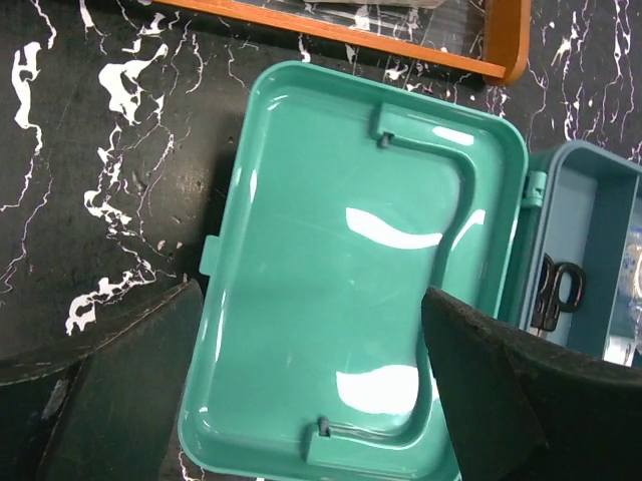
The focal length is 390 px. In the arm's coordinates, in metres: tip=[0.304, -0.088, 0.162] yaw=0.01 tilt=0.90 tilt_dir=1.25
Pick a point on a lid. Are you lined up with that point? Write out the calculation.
Lid: at (375, 192)
Going straight down, the gripper lands at: (260, 272)
Gap right in the image ≈ 0.065 m
Gap up in the image ≈ 0.045 m
Image right, in the arm's axes = (cos(yaw), sin(yaw)) = (cos(0.01), sin(0.01)) = (1.000, 0.010)
Image up, in the arm's axes = (-sin(yaw), cos(yaw)) = (-0.010, 1.000)
Move = gap right × image right + gap up × image up = 0.065 × (1.000, 0.010) + 0.045 × (-0.010, 1.000) = (0.065, 0.046) m
New position = tip + move = (0.304, -0.088) + (0.065, 0.046) = (0.369, -0.042) m
Length of the move = √(0.065² + 0.046²) = 0.080 m
Lined up (within 0.02 m)? 0.080 ≥ 0.02, so no
